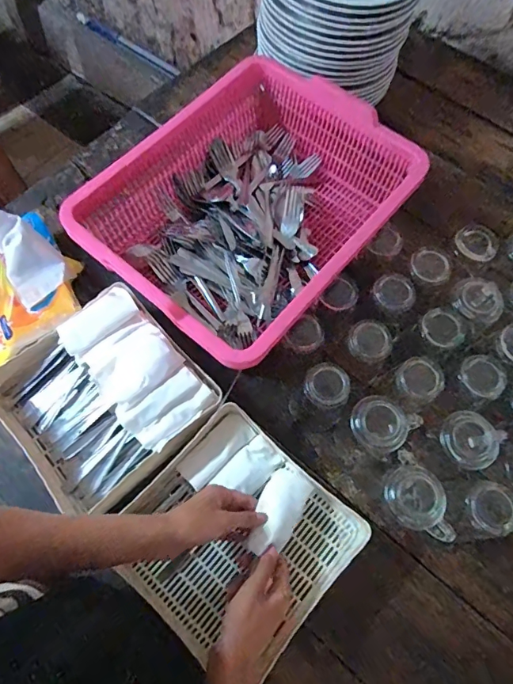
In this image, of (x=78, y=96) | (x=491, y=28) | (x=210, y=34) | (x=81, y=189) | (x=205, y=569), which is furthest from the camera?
(x=78, y=96)

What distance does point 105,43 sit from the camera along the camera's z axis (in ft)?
5.155

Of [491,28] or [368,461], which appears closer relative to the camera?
[368,461]

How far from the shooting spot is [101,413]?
20.61 inches

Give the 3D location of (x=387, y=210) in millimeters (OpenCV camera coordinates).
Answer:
(162, -163, 549)

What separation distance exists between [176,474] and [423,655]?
331 mm

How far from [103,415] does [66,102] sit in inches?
67.75

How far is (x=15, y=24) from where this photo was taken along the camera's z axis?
179.6 cm

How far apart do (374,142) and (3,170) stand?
5.570ft

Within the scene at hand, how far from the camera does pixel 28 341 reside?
561 millimetres

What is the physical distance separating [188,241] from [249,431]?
276mm

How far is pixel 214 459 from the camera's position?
524 millimetres

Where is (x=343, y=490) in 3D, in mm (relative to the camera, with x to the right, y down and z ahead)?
(107, 181, 543)

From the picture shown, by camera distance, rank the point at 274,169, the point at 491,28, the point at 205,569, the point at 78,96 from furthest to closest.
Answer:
the point at 78,96 → the point at 491,28 → the point at 274,169 → the point at 205,569

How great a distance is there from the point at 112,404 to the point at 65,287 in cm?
17.0

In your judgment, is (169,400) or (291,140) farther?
(291,140)

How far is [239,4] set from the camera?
1.179m

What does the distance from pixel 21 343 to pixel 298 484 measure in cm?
38.3

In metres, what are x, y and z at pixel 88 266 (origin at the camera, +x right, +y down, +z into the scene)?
(-0.240, -0.108, 0.635)

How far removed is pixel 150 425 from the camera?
50.2cm

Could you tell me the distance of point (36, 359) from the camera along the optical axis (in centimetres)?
55.8

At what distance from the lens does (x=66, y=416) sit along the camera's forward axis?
536 mm
